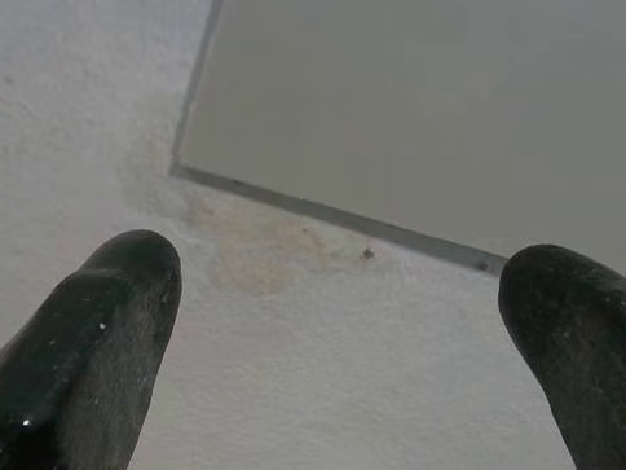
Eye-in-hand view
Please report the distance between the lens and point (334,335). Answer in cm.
roughly 25.1 cm

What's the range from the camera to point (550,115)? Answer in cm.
roughly 19.6 cm

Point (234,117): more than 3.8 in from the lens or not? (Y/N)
Y

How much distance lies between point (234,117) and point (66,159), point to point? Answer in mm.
roughly 70 mm

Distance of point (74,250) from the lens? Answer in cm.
roughly 22.5 cm

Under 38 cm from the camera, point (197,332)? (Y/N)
Y

